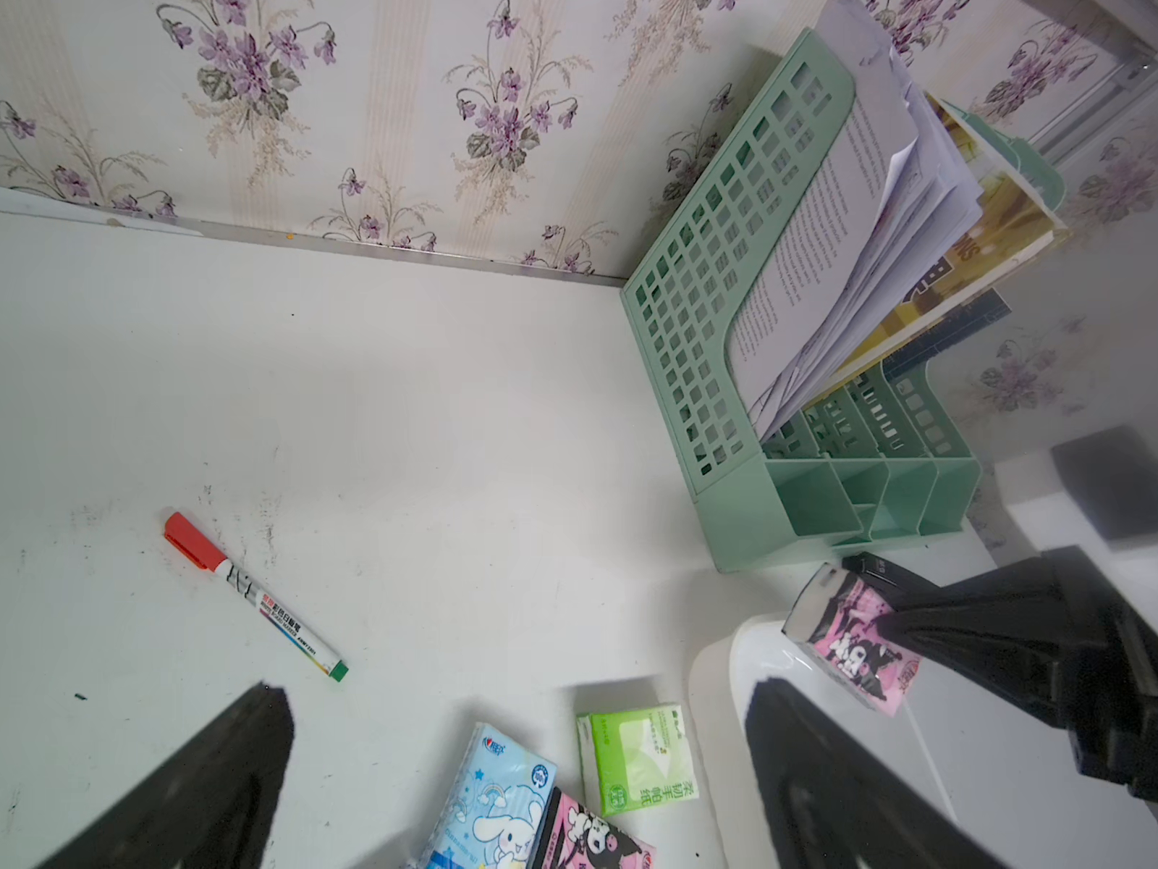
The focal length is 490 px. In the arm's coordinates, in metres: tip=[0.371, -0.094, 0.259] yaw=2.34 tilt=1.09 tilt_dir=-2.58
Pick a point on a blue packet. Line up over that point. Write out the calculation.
Blue packet: at (490, 822)
Where the gripper would land: (372, 752)
Gap right in the image: about 0.066 m
Gap up in the image: about -0.032 m
Image right, in the arm's axes = (cos(yaw), sin(yaw)) = (cos(2.34), sin(2.34)) = (-0.696, 0.718)
Image up, in the arm's axes = (-sin(yaw), cos(yaw)) = (-0.718, -0.696)
Move = gap right * image right + gap up * image up = 0.066 * (-0.696, 0.718) + (-0.032) * (-0.718, -0.696) = (-0.023, 0.070) m
New position = tip + move = (0.371, -0.094) + (-0.023, 0.070) = (0.348, -0.024) m
Length of the move = sqrt((-0.023)^2 + 0.070^2) = 0.074 m
Lined up to begin with (within 0.02 m)? 0.074 >= 0.02, so no
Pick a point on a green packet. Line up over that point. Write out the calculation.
Green packet: at (635, 749)
Where the gripper would land: (372, 752)
Gap right in the image: about 0.165 m
Gap up in the image: about 0.001 m
Image right, in the arm's axes = (cos(yaw), sin(yaw)) = (cos(2.34), sin(2.34)) = (-0.696, 0.718)
Image up, in the arm's axes = (-sin(yaw), cos(yaw)) = (-0.718, -0.696)
Move = gap right * image right + gap up * image up = 0.165 * (-0.696, 0.718) + 0.001 * (-0.718, -0.696) = (-0.116, 0.118) m
New position = tip + move = (0.371, -0.094) + (-0.116, 0.118) = (0.255, 0.024) m
Length of the move = sqrt((-0.116)^2 + 0.118^2) = 0.165 m
Lined up to begin with (within 0.02 m)? 0.165 >= 0.02, so no
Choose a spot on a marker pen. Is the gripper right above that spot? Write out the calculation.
Marker pen: at (186, 538)
Where the gripper would land: (372, 752)
Gap right in the image: about -0.131 m
Gap up in the image: about 0.105 m
Image right, in the arm's axes = (cos(yaw), sin(yaw)) = (cos(2.34), sin(2.34)) = (-0.696, 0.718)
Image up, in the arm's axes = (-sin(yaw), cos(yaw)) = (-0.718, -0.696)
Move = gap right * image right + gap up * image up = -0.131 * (-0.696, 0.718) + 0.105 * (-0.718, -0.696) = (0.016, -0.167) m
New position = tip + move = (0.371, -0.094) + (0.016, -0.167) = (0.387, -0.261) m
Length of the move = sqrt(0.016^2 + (-0.167)^2) = 0.168 m
Lined up (within 0.02 m)? 0.168 >= 0.02, so no
